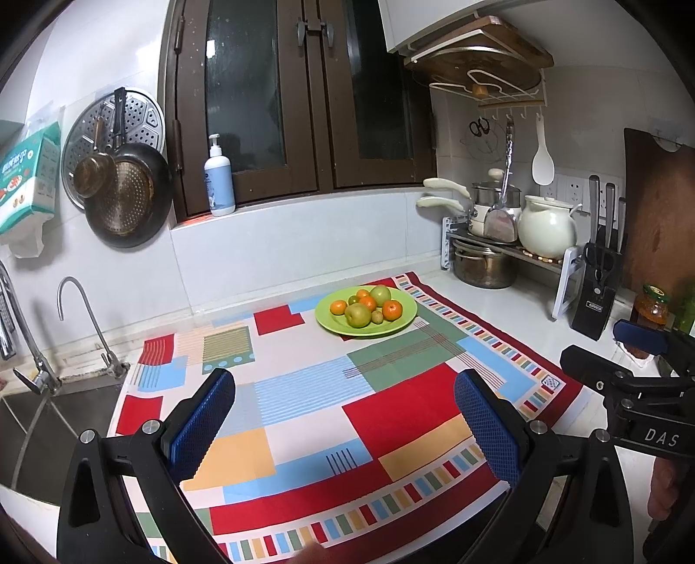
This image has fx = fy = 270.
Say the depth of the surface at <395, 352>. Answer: Estimated at 46 cm.
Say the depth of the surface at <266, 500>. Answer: Estimated at 22 cm.
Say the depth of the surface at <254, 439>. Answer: Estimated at 30 cm.
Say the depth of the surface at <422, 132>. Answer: Estimated at 70 cm.
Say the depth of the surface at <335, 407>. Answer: Estimated at 36 cm.
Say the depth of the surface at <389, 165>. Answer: Estimated at 70 cm.
